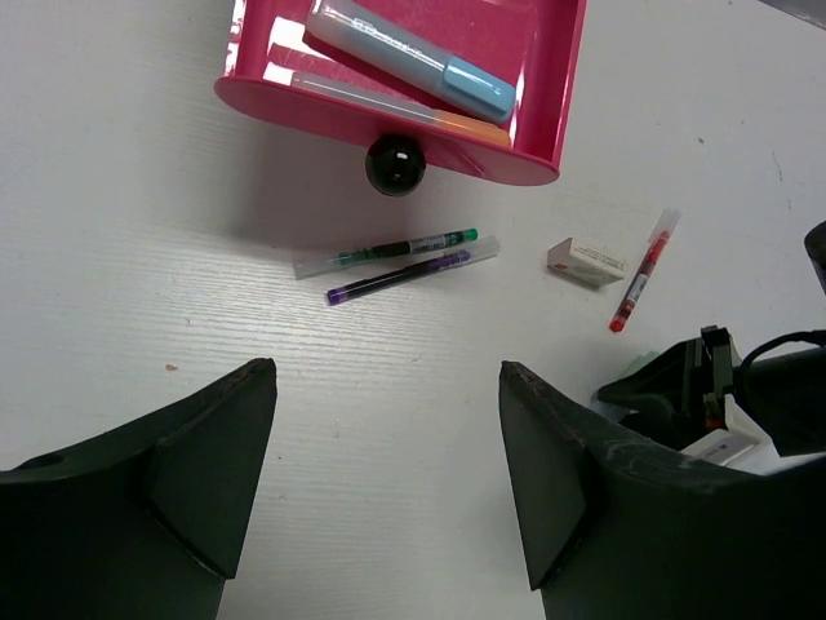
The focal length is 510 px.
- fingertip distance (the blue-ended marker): 0.184 meters
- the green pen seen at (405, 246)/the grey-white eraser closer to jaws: the green pen
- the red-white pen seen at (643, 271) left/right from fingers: right by 0.213 meters
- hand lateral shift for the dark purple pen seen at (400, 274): right by 0.002 meters
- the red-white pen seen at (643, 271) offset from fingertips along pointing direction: 0.228 meters
